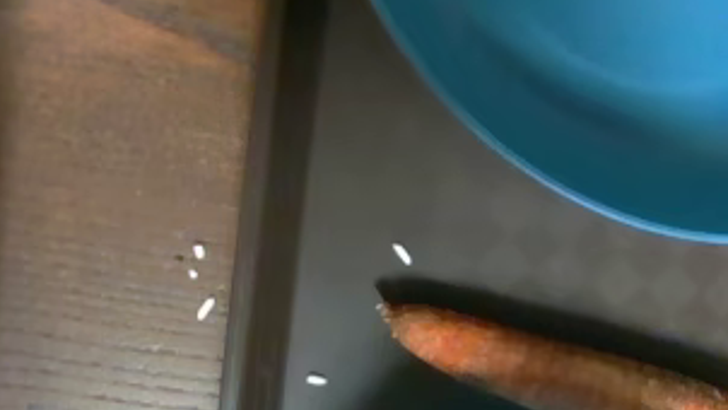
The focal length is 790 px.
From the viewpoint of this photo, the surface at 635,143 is 0.210 m away.
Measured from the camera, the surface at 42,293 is 0.212 m away.
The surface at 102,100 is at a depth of 0.213 m.
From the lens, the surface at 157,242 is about 0.213 m away.
